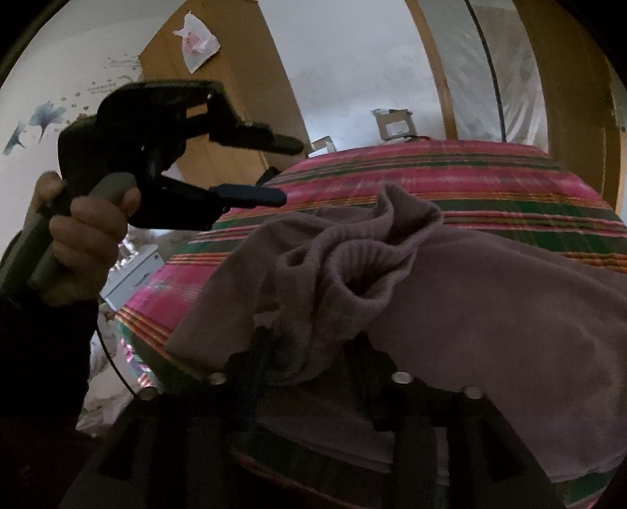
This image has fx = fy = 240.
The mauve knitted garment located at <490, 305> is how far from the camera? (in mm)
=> Roughly 123 millimeters from the viewpoint.
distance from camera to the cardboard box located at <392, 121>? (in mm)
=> The depth is 1186 millimeters.
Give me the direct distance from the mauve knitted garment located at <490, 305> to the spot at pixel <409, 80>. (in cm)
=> Looks like 154.6 centimeters.
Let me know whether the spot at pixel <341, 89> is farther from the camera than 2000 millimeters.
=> No.
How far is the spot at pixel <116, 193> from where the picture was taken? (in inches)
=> 4.4 inches from the camera.
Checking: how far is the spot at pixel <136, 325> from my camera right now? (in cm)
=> 26.5 centimeters, roughly.
